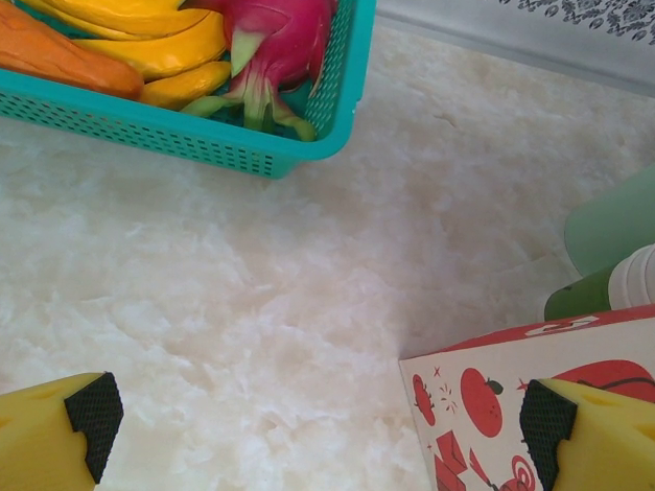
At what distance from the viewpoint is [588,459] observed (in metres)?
0.07

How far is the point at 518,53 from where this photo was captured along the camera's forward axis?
0.53 meters

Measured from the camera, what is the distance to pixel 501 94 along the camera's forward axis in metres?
0.48

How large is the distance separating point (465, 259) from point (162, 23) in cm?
34.8

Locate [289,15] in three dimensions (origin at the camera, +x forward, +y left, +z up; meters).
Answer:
(0.331, 0.031, 0.186)

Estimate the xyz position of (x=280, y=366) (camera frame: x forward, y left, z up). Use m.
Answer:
(0.328, 0.038, -0.097)

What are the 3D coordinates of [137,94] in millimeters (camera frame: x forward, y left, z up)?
(325, 153, 121)

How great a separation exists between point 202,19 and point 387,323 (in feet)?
1.06

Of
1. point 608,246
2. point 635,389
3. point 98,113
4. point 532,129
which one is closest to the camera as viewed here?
point 635,389

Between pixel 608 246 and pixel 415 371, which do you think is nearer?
pixel 415 371

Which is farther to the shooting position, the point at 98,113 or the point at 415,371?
the point at 415,371

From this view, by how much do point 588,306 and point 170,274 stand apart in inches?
13.16

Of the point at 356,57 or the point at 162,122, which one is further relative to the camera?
the point at 356,57

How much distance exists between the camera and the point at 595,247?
0.40 metres

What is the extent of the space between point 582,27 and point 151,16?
19.44 inches

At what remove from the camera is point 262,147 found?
275 mm

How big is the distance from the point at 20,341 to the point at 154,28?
277 mm

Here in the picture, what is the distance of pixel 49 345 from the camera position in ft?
0.98

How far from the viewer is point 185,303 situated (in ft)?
1.08

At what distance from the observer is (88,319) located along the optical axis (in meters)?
0.31

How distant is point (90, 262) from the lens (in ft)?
1.07

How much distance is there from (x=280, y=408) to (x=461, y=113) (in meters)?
0.36

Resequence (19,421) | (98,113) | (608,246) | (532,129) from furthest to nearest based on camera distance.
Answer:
1. (532,129)
2. (608,246)
3. (98,113)
4. (19,421)
